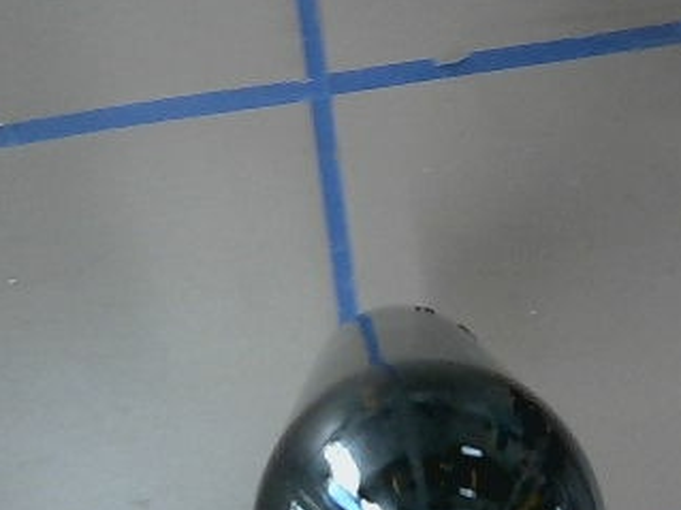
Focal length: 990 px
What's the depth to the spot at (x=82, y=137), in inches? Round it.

Estimated at 18 in.

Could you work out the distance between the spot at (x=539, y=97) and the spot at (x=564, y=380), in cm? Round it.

It's about 13 cm.

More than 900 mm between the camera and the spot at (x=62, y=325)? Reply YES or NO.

NO

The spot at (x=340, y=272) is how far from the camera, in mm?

Estimated at 465 mm.

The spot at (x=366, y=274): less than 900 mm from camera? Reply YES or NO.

YES

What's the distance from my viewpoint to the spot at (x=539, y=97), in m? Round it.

It's about 0.46 m away.

